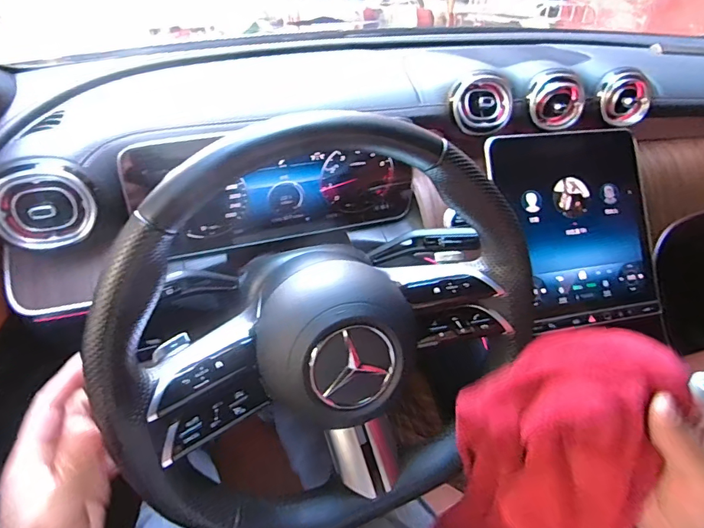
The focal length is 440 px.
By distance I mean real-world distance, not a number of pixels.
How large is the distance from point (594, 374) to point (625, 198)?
0.483 meters

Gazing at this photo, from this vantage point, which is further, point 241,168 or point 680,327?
point 680,327

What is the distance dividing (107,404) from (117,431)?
21 mm

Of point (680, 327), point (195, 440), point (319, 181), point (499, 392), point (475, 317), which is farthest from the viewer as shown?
point (680, 327)

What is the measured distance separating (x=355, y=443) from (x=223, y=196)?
304 millimetres

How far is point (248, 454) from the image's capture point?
2.638ft

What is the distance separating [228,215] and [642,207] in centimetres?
59.9

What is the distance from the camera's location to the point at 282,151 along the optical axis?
0.332 metres

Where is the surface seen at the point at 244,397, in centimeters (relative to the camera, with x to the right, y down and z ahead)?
(-8.7, 10.8, 37.5)

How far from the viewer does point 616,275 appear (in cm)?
63.7

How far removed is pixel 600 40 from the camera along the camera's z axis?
0.891m

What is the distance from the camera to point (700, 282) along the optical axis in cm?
123.6

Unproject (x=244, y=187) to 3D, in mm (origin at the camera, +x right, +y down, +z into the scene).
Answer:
(-127, -92, 522)

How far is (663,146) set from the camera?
739 millimetres

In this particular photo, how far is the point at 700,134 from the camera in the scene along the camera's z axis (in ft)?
2.623

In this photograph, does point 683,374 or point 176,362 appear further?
point 176,362

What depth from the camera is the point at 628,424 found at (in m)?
0.254

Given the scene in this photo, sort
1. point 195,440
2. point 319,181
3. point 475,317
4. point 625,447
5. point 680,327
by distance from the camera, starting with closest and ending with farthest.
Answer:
point 625,447, point 195,440, point 475,317, point 319,181, point 680,327

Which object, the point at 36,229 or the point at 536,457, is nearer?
the point at 536,457

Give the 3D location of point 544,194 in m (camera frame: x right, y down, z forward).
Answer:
(0.275, -0.101, 0.617)

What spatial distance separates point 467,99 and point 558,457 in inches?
17.91

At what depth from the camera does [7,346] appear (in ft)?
1.844

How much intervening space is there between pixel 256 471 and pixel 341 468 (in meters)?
0.439
